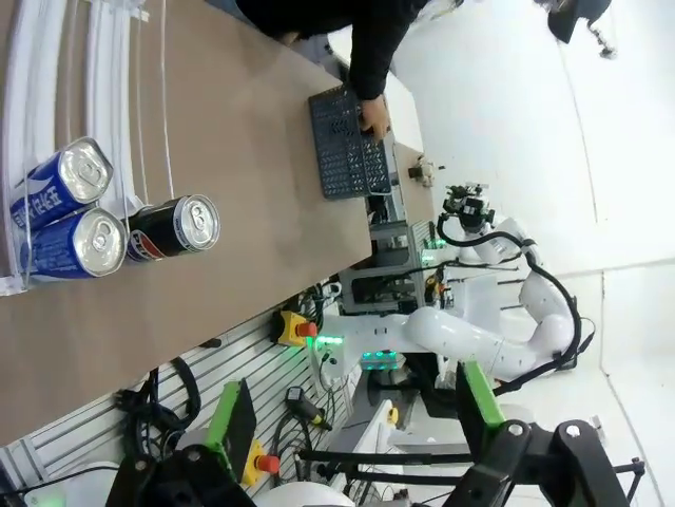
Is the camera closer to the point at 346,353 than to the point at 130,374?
No
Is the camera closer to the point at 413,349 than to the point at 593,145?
Yes
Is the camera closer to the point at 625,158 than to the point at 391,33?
No
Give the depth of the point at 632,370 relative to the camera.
336.8 centimeters
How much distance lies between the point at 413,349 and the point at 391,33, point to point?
78.7 centimeters
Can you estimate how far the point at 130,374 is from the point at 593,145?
444.0 centimeters
